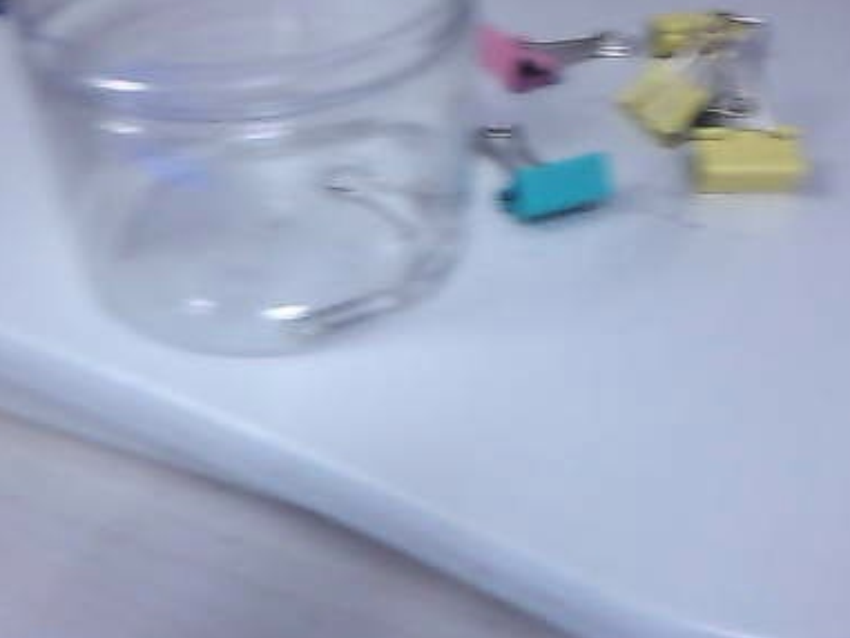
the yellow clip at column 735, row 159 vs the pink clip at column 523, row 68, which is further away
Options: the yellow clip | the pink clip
the pink clip
